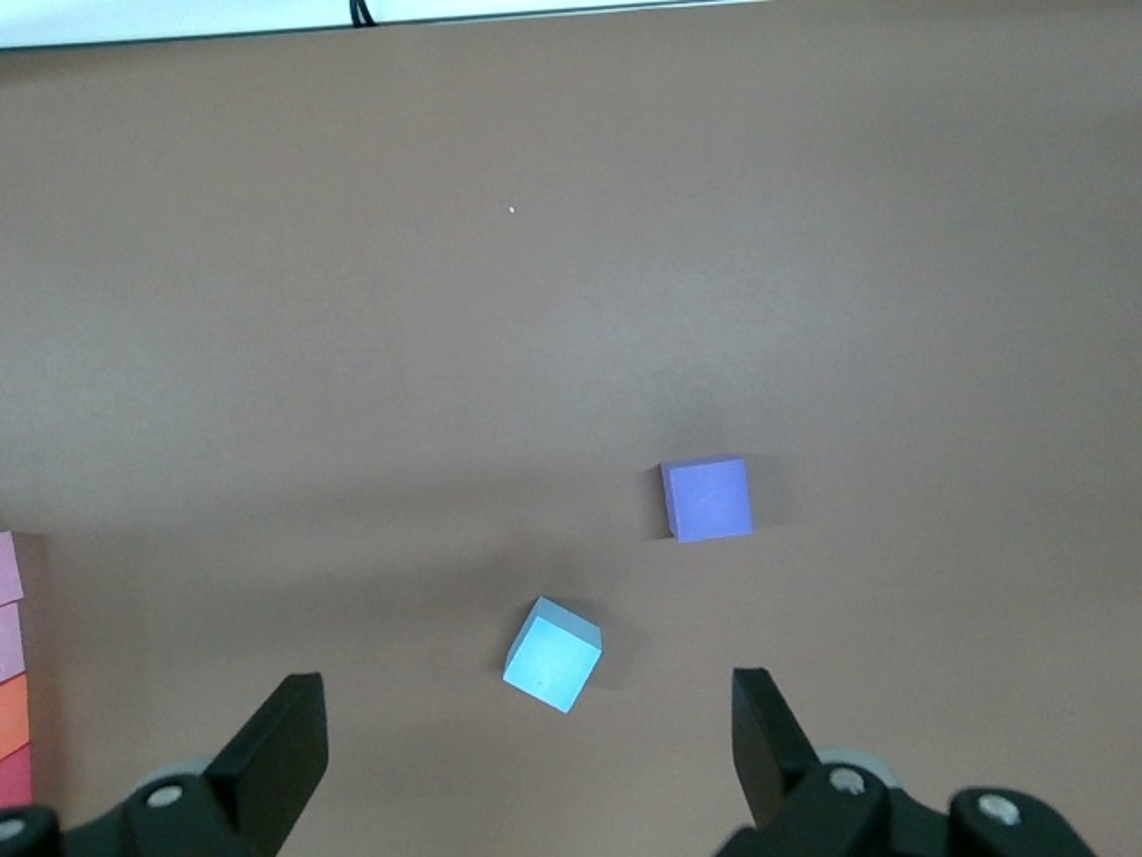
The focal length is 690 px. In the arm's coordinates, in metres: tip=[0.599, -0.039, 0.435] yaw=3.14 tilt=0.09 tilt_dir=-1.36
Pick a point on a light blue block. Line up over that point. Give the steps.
Light blue block: pixel (557, 650)
Spot straight below the gripper: (568, 484)
Error right in the picture ≈ -0.010 m
Error up in the picture ≈ -0.128 m
Picture right, in the arm's axes = (cos(yaw), sin(yaw)) = (cos(3.14), sin(3.14)) = (-1.000, 0.002)
Picture up, in the arm's axes = (-sin(yaw), cos(yaw)) = (-0.002, -1.000)
Move = error right × picture right + error up × picture up = -0.010 × (-1.000, 0.002) + (-0.128) × (-0.002, -1.000) = (0.010, 0.128) m
New position = tip + move = (0.599, -0.039) + (0.010, 0.128) = (0.609, 0.089) m
Length of the move = √(0.010² + 0.128²) = 0.128 m
Lined up before the move (within 0.02 m)? 0.128 ≥ 0.02, so no
